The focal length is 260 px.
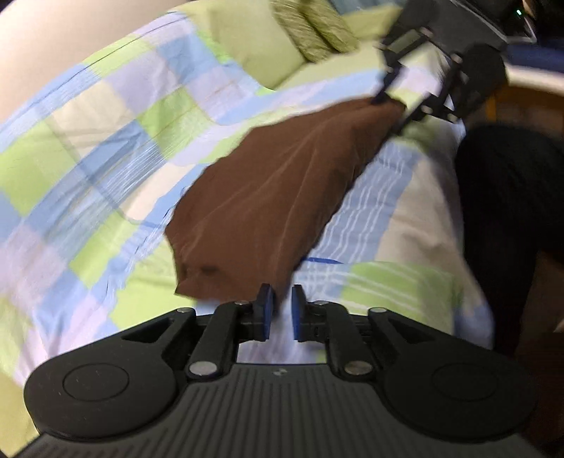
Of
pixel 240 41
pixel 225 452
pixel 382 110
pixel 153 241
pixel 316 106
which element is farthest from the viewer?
pixel 240 41

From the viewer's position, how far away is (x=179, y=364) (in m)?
0.070

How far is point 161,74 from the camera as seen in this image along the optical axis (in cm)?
51.7

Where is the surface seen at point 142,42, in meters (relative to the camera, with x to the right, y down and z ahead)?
(-0.370, -0.497, 0.470)

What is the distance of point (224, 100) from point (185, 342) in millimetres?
714

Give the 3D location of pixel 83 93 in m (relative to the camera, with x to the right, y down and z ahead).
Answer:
(-0.447, -0.312, 0.390)

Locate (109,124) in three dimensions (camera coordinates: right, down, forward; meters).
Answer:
(-0.385, -0.241, 0.446)

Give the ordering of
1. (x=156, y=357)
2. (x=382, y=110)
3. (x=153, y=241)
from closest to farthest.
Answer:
(x=156, y=357)
(x=382, y=110)
(x=153, y=241)

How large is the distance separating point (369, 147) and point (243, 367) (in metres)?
0.223

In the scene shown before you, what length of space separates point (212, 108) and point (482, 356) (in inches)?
28.87

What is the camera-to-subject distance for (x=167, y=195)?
1.453 ft

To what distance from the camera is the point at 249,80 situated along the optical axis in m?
0.682

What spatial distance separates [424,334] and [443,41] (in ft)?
0.741

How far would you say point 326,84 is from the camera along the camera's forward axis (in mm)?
528

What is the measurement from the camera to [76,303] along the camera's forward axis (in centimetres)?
32.2

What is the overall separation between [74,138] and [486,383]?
645 mm

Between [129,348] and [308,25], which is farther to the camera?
[308,25]

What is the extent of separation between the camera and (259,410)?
0.048 meters

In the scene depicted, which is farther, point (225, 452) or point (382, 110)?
point (382, 110)

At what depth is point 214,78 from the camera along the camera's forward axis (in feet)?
2.035

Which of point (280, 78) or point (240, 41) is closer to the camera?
point (240, 41)

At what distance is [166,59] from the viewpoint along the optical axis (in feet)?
1.702

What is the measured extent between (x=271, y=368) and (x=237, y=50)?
2.899ft
